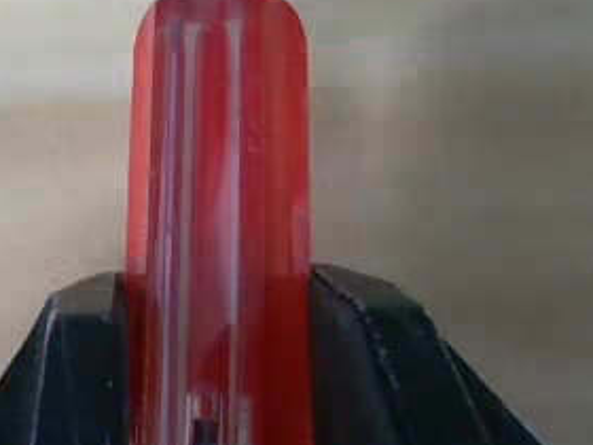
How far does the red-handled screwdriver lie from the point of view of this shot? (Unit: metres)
Around 0.099 m
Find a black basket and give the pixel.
No black basket visible
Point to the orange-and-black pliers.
Not found
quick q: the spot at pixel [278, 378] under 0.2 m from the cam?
Yes
